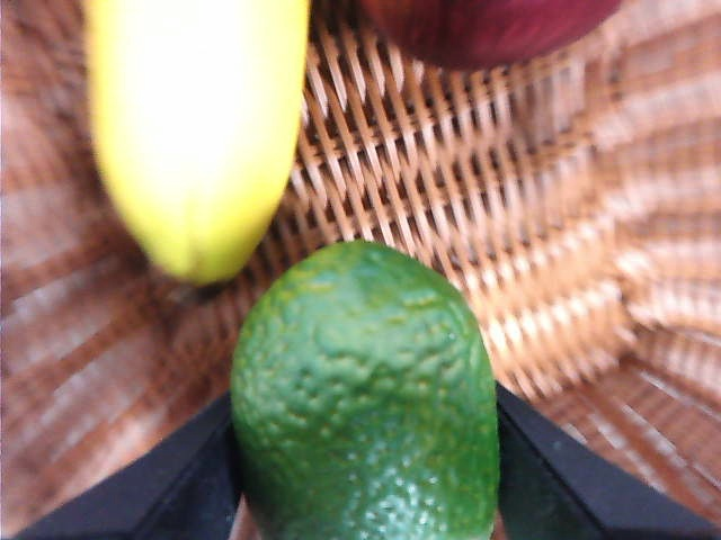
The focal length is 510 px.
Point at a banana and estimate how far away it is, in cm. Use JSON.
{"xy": [197, 124], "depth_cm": 9.9}
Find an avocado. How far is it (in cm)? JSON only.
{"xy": [367, 394], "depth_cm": 8.0}
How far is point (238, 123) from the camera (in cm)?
10.2
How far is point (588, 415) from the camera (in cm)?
15.8
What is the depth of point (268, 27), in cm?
10.0
